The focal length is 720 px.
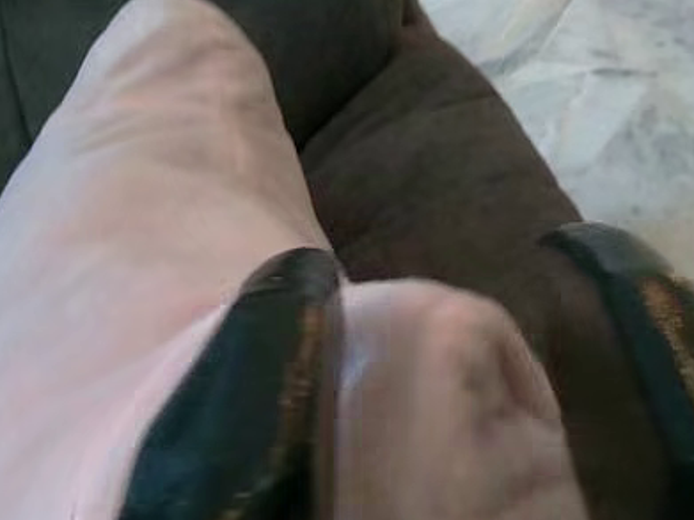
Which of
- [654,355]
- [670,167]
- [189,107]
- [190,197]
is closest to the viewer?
[654,355]

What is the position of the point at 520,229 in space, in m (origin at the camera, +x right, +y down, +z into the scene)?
(0.106, -0.019, 0.433)

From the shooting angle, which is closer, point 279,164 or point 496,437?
point 496,437

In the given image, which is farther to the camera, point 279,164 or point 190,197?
point 279,164

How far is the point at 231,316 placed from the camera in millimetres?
78

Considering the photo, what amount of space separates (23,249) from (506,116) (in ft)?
1.297

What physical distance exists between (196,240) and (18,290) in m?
0.061

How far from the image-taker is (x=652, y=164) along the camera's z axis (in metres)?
1.201

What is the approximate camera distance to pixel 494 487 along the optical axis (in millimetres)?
95

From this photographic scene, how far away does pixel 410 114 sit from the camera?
55.1 centimetres

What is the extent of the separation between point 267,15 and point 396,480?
0.510 metres

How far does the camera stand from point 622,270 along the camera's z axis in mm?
76

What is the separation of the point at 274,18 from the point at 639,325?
0.525m

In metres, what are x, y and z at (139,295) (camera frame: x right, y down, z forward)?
(-0.057, 0.010, 0.199)

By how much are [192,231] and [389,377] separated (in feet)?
0.497

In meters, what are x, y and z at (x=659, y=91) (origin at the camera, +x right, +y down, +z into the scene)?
(0.586, -0.318, 1.318)

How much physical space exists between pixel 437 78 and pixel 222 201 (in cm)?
36.6

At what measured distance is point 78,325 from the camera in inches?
7.83

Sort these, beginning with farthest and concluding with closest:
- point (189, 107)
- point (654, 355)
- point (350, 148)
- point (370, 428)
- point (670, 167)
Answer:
1. point (670, 167)
2. point (350, 148)
3. point (189, 107)
4. point (370, 428)
5. point (654, 355)

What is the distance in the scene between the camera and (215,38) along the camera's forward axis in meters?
0.352

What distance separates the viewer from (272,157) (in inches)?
12.96

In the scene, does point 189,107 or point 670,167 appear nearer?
point 189,107

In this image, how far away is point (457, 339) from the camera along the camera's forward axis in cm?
9.6
